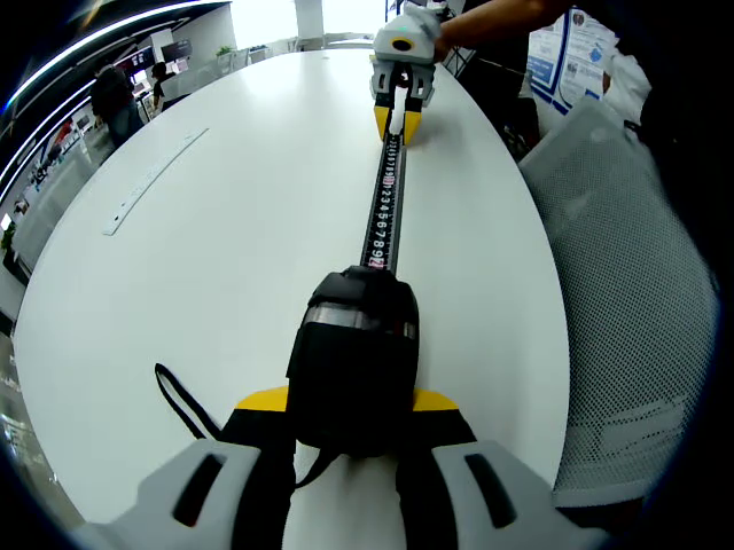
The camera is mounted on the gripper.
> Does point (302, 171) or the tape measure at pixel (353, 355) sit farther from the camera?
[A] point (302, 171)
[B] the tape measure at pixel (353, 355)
[A]
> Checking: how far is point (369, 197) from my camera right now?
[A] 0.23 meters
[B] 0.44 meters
[A]
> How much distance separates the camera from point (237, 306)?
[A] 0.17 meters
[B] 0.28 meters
[A]
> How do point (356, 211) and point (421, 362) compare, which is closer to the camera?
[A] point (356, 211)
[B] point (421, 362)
[B]
